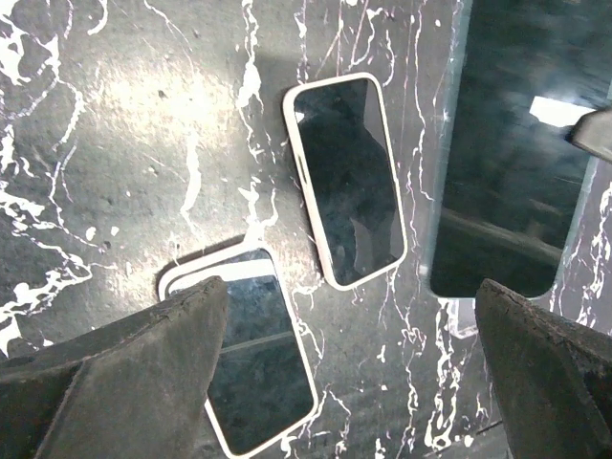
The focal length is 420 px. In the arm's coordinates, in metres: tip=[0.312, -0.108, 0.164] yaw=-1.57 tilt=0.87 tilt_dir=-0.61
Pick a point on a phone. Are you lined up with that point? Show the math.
Phone: pixel (335, 105)
Going straight down, the gripper lands at: (225, 222)
Gap right in the picture ≈ 0.075 m
Gap up in the picture ≈ 0.076 m
Picture right, in the arm's axes = (cos(yaw), sin(yaw)) = (cos(-1.57), sin(-1.57)) = (0.001, -1.000)
Picture up, in the arm's axes = (-sin(yaw), cos(yaw)) = (1.000, 0.001)
Move = gap right × picture right + gap up × picture up = 0.075 × (0.001, -1.000) + 0.076 × (1.000, 0.001) = (0.076, -0.075) m
Goal = tip + move = (0.312, -0.108) + (0.076, -0.075) = (0.388, -0.183) m
Length of the move = √(0.076² + (-0.075)²) = 0.107 m
Lined up (within 0.02 m)? 0.107 ≥ 0.02, so no
